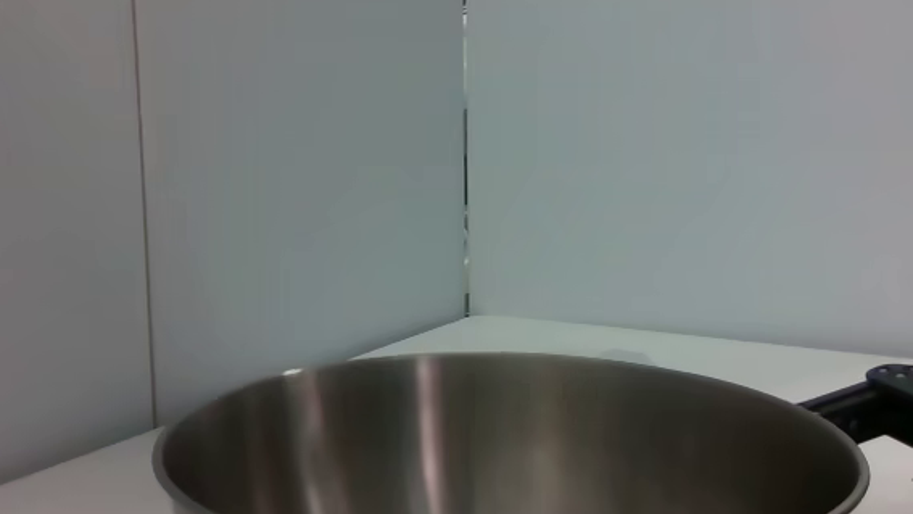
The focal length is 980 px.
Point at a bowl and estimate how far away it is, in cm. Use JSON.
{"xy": [511, 493], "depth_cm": 39.9}
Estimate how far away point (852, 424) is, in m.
0.37
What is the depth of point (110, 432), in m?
0.60
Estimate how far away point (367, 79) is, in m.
0.79
